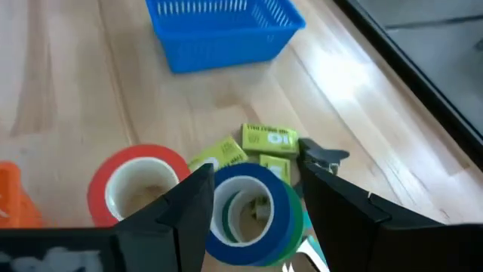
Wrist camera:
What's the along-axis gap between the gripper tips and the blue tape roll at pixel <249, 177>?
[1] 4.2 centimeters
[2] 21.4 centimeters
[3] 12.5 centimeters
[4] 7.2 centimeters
1
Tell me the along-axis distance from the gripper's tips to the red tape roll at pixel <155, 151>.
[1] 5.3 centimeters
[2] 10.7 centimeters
1
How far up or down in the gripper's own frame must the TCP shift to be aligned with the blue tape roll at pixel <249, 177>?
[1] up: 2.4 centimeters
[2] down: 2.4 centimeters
2
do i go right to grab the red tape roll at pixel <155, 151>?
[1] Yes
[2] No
2
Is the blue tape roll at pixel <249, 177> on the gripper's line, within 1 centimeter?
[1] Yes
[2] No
2
